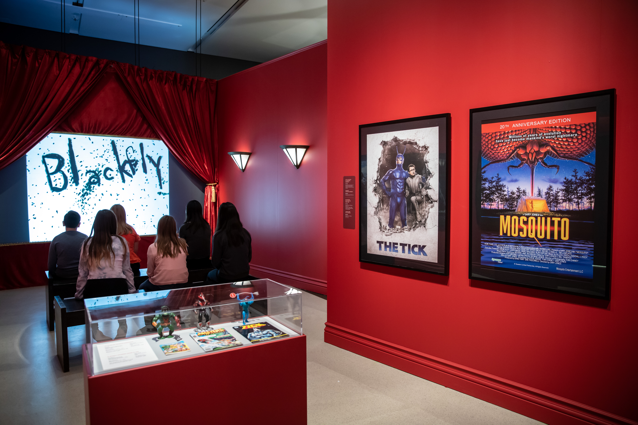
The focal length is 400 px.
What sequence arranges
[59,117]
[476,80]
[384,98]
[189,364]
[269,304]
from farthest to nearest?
[59,117], [384,98], [476,80], [269,304], [189,364]

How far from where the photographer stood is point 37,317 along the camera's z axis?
15.0 feet

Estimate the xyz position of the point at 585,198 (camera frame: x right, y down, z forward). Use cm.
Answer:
(152, -8, 227)

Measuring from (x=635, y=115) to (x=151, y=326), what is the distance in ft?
8.89

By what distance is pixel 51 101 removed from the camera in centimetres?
586

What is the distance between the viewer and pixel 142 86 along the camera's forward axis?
6.64 metres

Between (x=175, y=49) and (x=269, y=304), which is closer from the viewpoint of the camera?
(x=269, y=304)

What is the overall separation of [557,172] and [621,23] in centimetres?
84

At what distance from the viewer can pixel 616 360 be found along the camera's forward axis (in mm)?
2225

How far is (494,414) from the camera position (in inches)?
101

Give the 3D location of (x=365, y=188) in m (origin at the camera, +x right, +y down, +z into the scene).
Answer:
(0.40, -0.21, 3.46)

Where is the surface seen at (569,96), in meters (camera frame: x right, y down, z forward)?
(1.44, -0.67, 2.29)

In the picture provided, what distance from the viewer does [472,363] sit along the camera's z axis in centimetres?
283

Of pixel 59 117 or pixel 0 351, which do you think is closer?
pixel 0 351

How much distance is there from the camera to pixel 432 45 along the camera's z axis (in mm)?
2953

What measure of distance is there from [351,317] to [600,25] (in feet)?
9.11

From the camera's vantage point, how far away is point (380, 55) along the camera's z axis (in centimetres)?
330

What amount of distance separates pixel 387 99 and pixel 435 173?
2.58 ft

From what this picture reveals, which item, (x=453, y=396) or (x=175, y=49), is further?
(x=175, y=49)

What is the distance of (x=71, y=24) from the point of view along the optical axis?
6320 millimetres

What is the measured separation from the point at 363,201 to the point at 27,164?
5.29 m

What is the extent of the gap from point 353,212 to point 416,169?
772mm

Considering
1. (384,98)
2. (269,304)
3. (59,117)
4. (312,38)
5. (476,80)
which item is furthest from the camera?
(312,38)
